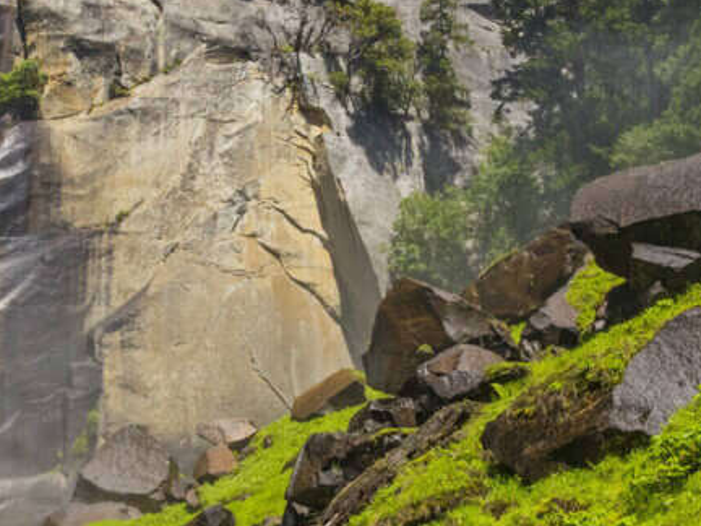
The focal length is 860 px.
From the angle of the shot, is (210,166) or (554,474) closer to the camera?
(554,474)

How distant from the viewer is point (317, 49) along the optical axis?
42.6 m

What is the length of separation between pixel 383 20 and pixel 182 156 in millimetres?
13352

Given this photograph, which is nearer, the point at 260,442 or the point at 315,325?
the point at 260,442

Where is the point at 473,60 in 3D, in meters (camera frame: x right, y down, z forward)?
(6.88, -11.66, 51.83)

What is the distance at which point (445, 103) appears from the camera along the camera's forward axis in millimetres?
45723

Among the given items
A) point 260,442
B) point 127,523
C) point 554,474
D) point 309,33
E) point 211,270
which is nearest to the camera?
point 554,474

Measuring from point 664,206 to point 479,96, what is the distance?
116 feet

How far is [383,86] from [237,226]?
41.4 feet

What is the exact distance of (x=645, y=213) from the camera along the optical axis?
15.9m

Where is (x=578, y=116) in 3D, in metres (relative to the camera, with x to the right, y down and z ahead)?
(9.48, -6.18, 38.38)

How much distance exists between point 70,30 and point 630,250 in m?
28.8

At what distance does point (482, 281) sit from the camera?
941 inches

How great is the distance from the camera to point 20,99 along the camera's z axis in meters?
34.3

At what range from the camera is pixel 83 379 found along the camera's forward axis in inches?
1206

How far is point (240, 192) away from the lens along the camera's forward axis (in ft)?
117

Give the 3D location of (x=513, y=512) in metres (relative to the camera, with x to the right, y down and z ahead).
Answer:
(1.79, 2.79, 9.82)

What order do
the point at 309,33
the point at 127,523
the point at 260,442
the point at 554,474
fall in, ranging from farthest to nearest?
the point at 309,33, the point at 260,442, the point at 127,523, the point at 554,474

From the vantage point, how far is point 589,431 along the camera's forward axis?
403 inches

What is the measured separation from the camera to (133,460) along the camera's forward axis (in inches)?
1006

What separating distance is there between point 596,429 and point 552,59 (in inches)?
1233

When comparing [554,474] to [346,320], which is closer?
[554,474]

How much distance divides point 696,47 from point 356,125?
48.4 feet
